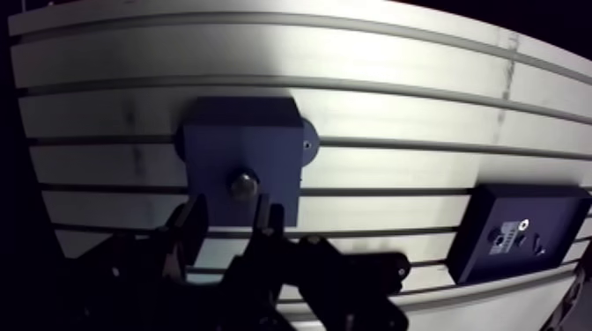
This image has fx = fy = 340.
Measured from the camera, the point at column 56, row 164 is 0.269 metres away.
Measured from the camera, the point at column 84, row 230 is 0.307 metres away.
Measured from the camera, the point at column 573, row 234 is 0.353 metres away.
